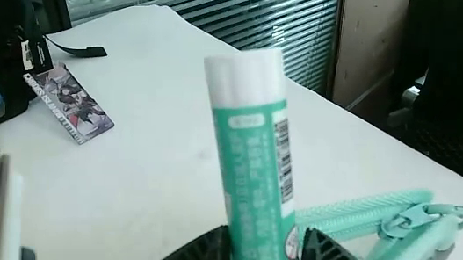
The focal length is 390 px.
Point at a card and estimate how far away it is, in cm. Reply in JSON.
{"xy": [76, 110], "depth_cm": 43.8}
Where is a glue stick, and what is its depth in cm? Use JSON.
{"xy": [242, 157], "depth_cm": 11.9}
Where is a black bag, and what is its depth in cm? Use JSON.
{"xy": [4, 31], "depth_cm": 41.6}
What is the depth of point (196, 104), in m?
0.481
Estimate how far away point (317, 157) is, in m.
0.439
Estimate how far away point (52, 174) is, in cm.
38.7
